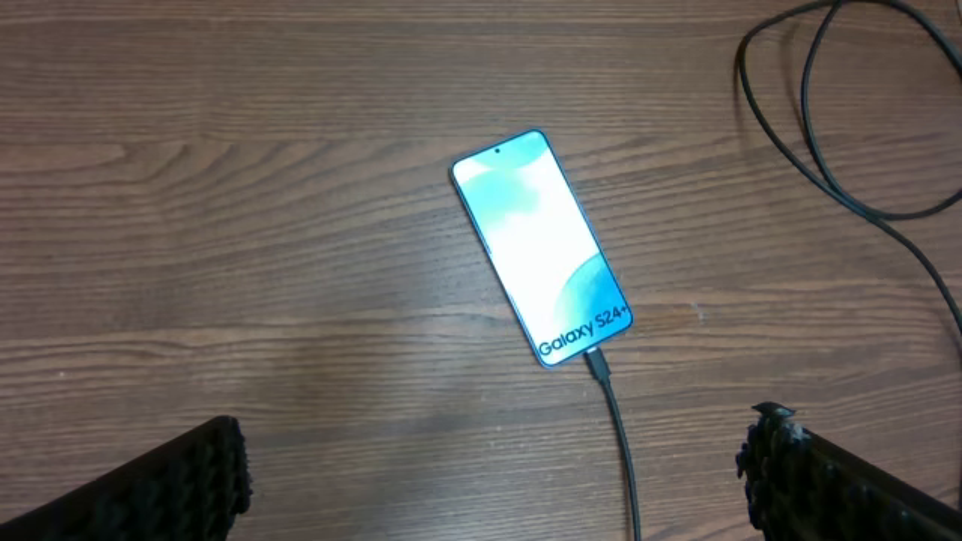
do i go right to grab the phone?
Yes.

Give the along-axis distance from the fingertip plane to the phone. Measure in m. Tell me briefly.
Close to 0.254 metres.

